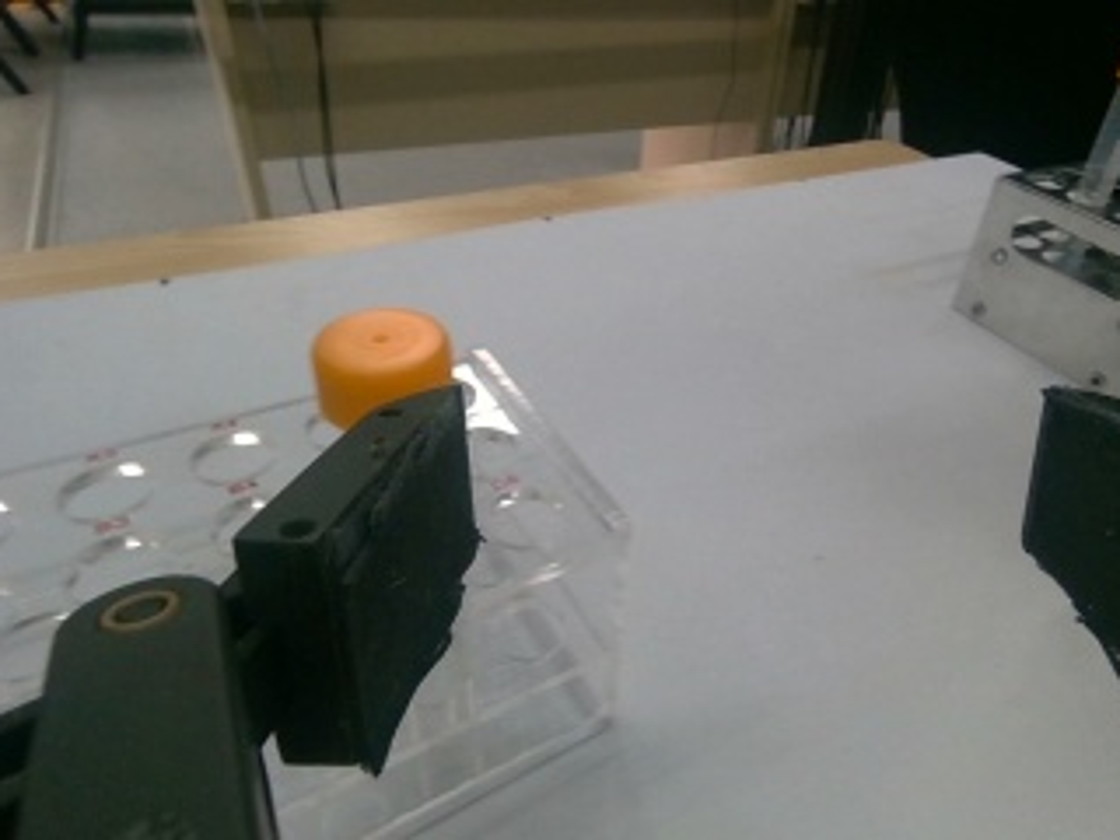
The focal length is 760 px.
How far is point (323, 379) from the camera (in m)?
0.115
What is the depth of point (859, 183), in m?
0.551
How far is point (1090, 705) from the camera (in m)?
0.219
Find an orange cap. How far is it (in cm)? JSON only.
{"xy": [379, 351], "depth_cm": 11.5}
